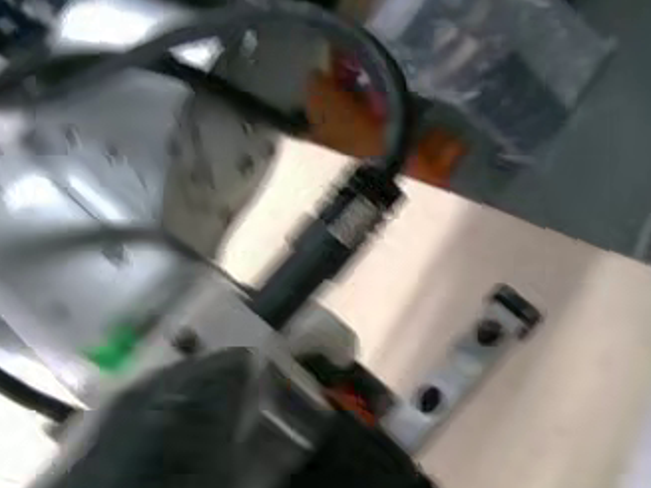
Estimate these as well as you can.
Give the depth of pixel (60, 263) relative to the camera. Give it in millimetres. roughly 186 millimetres
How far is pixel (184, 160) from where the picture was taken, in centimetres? roughly 20.0 centimetres
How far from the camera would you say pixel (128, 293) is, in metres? roughly 0.180 metres
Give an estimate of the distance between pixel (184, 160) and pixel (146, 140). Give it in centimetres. roughly 1.0 centimetres
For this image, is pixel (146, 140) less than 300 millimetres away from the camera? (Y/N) Y
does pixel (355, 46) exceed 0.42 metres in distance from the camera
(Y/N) N
